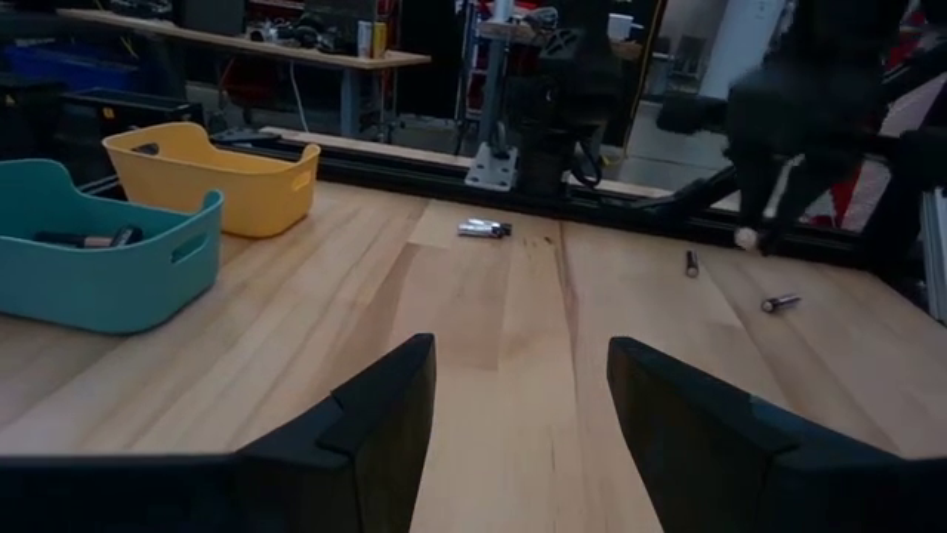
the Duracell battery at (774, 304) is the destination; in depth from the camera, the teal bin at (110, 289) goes farther
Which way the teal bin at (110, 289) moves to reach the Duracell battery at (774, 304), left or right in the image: right.
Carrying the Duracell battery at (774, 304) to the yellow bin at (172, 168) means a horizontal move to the left in the frame.
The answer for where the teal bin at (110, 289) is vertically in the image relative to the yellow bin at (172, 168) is down.
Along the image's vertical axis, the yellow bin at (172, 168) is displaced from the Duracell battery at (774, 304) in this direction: up.
